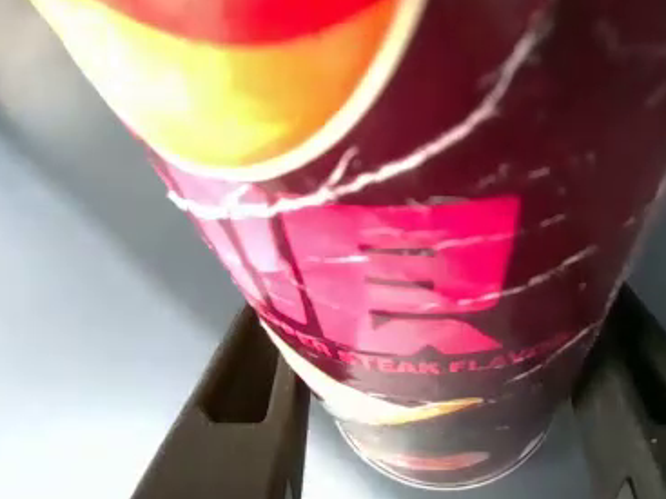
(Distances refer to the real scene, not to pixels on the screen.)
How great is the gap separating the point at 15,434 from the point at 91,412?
0.100 ft

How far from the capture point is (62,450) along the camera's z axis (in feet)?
0.747

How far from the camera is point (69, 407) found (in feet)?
0.774

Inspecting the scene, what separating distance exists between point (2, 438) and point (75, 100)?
168mm

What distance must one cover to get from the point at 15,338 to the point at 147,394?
0.069m

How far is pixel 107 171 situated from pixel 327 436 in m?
0.168

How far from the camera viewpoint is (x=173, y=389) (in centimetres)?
22.9

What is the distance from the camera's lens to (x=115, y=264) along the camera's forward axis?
26.4cm

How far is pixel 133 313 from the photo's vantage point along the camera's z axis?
9.83 inches

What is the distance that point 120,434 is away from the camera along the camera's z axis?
22.5 centimetres

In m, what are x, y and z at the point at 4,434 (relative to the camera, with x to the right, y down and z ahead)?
(-0.125, 0.071, 0.237)

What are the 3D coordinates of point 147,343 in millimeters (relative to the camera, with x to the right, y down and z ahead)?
(-73, 38, 241)

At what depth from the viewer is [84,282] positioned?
0.263 meters

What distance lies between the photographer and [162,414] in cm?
22.5

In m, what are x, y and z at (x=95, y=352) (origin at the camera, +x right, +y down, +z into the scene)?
(-0.094, 0.042, 0.245)

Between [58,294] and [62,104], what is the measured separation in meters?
0.109

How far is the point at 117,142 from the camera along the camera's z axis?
0.296 meters

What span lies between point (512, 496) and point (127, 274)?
0.581 feet
